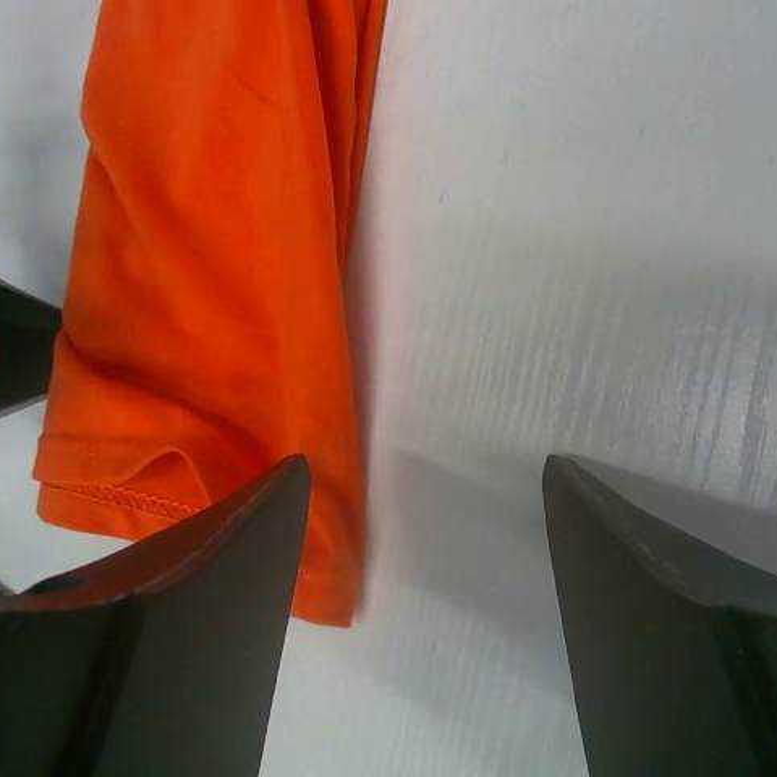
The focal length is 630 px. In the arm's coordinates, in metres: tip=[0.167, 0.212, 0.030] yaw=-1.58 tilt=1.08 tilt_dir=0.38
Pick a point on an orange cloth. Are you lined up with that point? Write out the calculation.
Orange cloth: at (204, 360)
Going straight down, the gripper lands at: (476, 460)
Error right in the picture ≈ -0.104 m
Error up in the picture ≈ 0.034 m
Picture right, in the arm's axes = (cos(yaw), sin(yaw)) = (cos(-1.58), sin(-1.58)) = (-0.009, -1.000)
Picture up, in the arm's axes = (-sin(yaw), cos(yaw)) = (1.000, -0.009)
Move = error right * picture right + error up * picture up = -0.104 * (-0.009, -1.000) + 0.034 * (1.000, -0.009) = (0.035, 0.104) m
Goal = tip + move = (0.167, 0.212) + (0.035, 0.104) = (0.202, 0.316) m
Distance to move = sqrt(0.035^2 + 0.104^2) = 0.110 m
Lined up (within 0.02 m)? 0.110 >= 0.02, so no
